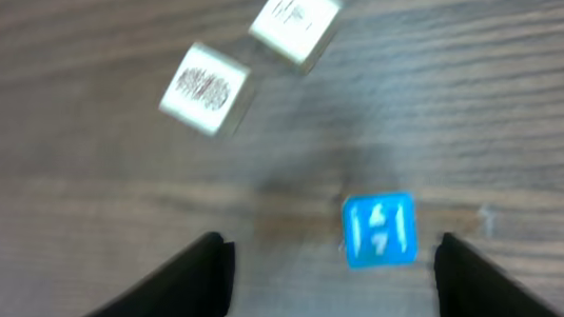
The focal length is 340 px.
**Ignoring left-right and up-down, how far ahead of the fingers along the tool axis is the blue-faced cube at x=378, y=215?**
That'd be 4.5 centimetres.

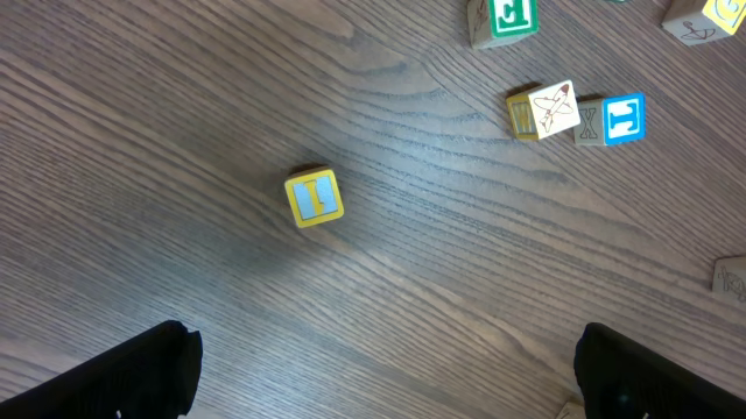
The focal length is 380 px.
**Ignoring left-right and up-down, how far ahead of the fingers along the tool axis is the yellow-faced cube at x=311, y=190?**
That'd be 13.5 centimetres.

